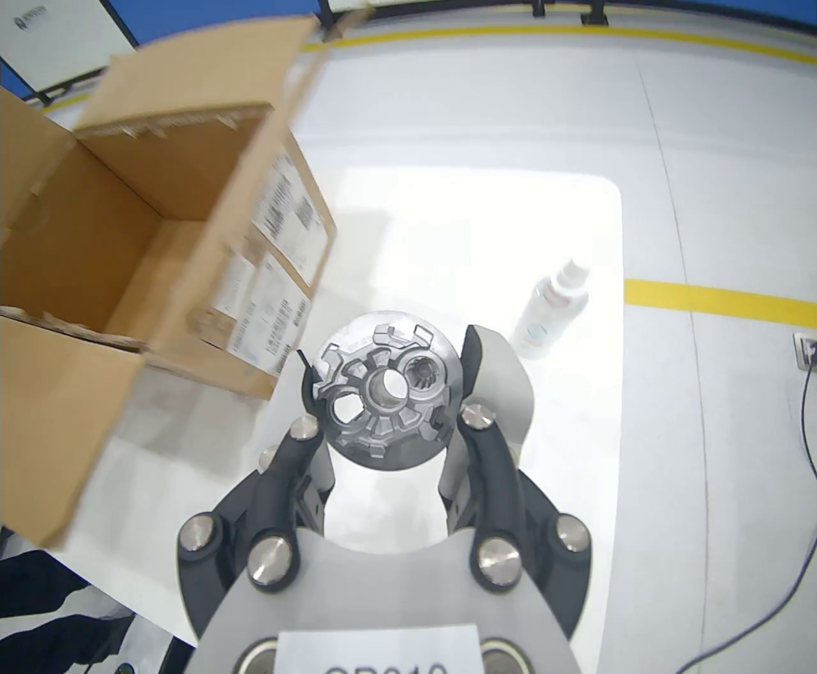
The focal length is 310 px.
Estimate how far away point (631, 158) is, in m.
1.192
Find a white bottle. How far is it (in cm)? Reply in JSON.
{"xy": [557, 300], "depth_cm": 21.6}
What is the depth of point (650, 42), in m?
1.456
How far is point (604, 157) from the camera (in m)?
1.209
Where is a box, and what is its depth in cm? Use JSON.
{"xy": [171, 232], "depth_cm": 45.2}
